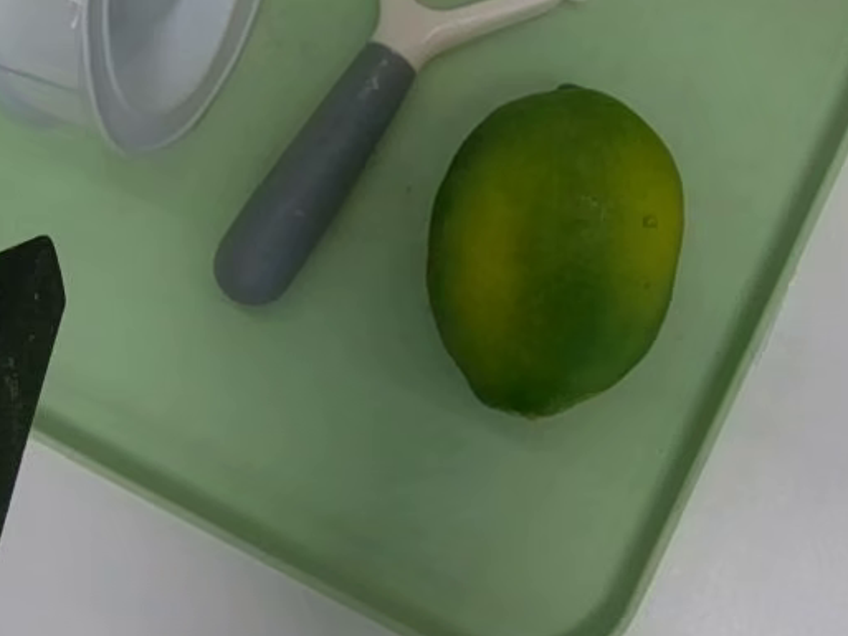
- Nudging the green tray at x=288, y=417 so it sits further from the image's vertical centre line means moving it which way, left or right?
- Left
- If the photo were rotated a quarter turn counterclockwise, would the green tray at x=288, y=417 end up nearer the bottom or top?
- Bottom
